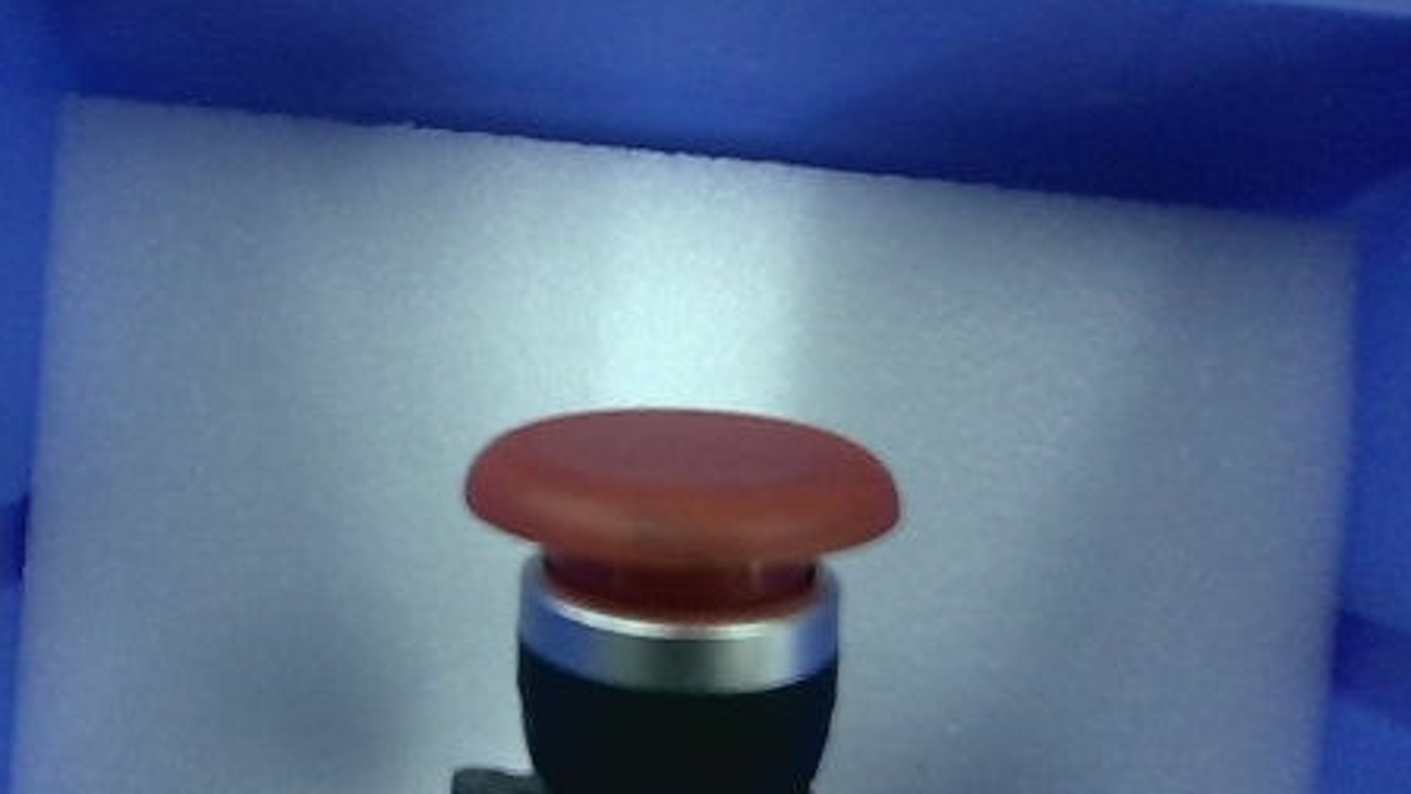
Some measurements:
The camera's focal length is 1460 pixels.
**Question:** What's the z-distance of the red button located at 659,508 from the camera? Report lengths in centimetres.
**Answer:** That's 13 cm.

